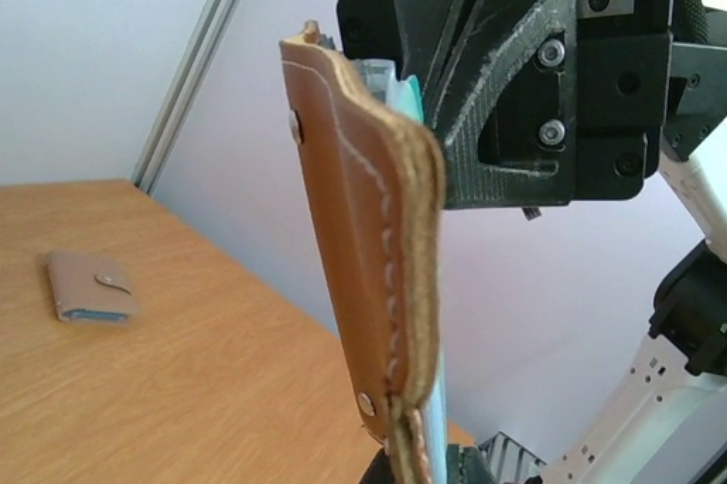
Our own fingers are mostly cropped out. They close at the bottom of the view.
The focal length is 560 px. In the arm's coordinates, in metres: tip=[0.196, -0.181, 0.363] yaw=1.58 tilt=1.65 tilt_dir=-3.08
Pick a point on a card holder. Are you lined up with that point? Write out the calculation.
Card holder: at (379, 256)
Where the gripper would land if lowered vertically: below the picture
Offset right in the picture ~ -0.027 m
Offset up in the picture ~ -0.008 m (measured in the arm's xy plane; from this camera angle, the point appears above the landing spot)
Picture right, in the arm's axes = (cos(yaw), sin(yaw)) = (cos(1.58), sin(1.58)) = (-0.009, 1.000)
Picture up, in the arm's axes = (-sin(yaw), cos(yaw)) = (-1.000, -0.009)
Move = offset right * picture right + offset up * picture up = -0.027 * (-0.009, 1.000) + (-0.008) * (-1.000, -0.009) = (0.008, -0.027) m
Target = tip + move = (0.196, -0.181) + (0.008, -0.027) = (0.204, -0.208) m
Distance to move = sqrt(0.008**2 + (-0.027)**2) = 0.028 m
Lined up (within 0.02 m)? 0.028 >= 0.02, so no
